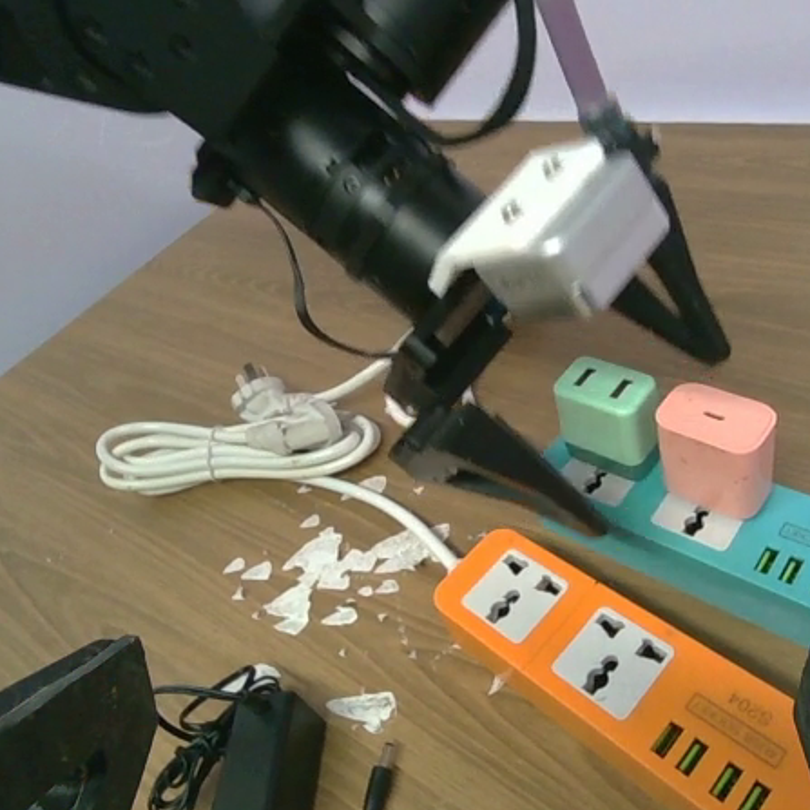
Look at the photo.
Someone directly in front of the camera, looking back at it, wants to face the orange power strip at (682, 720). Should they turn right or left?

left

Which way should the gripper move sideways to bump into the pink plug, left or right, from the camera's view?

right

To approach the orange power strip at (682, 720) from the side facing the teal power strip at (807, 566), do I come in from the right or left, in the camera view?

right

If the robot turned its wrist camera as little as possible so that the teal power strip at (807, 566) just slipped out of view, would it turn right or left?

left

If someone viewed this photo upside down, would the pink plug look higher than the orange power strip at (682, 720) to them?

no

